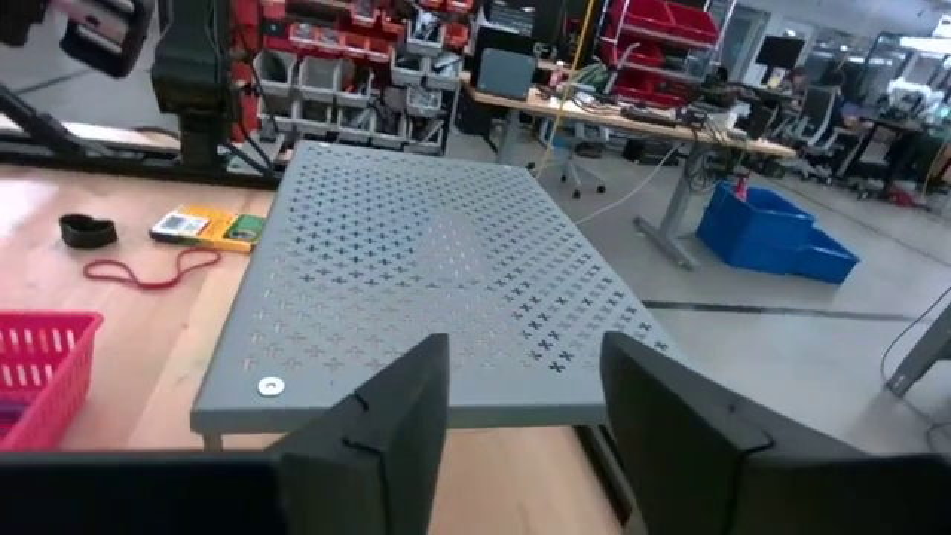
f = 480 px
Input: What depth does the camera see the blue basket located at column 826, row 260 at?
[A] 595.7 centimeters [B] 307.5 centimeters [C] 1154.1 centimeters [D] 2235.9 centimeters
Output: B
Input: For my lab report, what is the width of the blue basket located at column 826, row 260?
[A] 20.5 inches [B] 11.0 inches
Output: B
